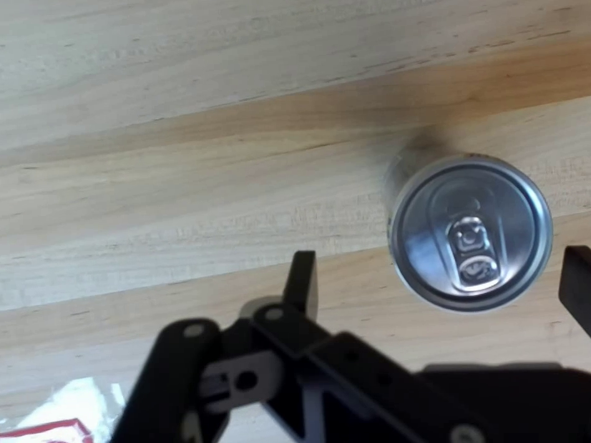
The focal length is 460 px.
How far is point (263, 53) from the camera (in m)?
0.259
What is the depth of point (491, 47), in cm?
25.4
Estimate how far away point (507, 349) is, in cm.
28.6
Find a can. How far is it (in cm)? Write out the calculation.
Position in the image: (469, 216)
Edges: (447, 309), (480, 154)
Apparent size = sqrt((480 - 447)^2 + (309 - 154)^2) = 158 px
Real size: about 5.3 cm
Distance = focal length * real size / apparent size = 460 * 5.3 / 158 = 15.4 cm
